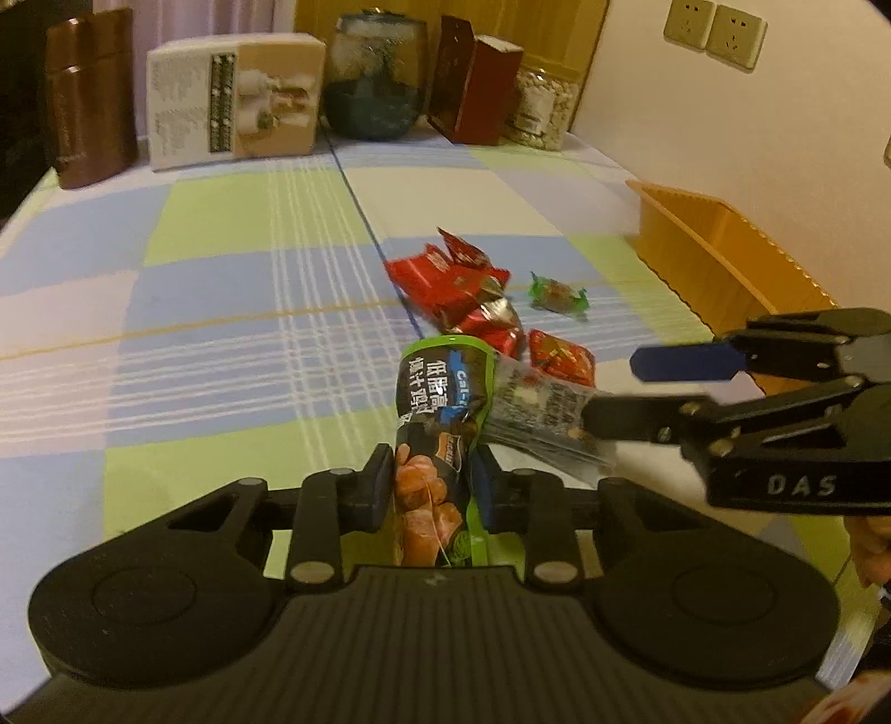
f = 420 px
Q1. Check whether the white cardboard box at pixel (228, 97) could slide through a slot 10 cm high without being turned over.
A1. no

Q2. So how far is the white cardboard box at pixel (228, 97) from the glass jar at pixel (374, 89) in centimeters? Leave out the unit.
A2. 16.6

